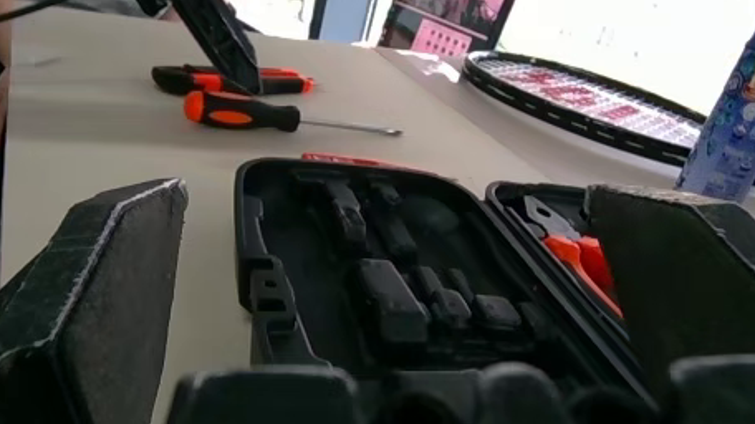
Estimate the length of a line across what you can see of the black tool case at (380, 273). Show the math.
Real size ≈ 15.8 cm
Edge pixels: (238, 263), (581, 289)
Size in pixels = sqrt((581 - 238)^2 + (289 - 263)^2) = 344 px
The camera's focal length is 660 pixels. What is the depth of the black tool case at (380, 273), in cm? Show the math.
Depth = focal length * real size / size in pixels = 660 * 15.8 / 344 = 30.3 cm
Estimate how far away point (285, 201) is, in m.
0.360
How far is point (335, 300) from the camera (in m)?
0.288
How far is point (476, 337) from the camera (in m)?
0.275
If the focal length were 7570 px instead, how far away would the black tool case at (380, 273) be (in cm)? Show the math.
Depth = focal length * real size / size in pixels = 7570 * 15.8 / 344 = 347.7 cm
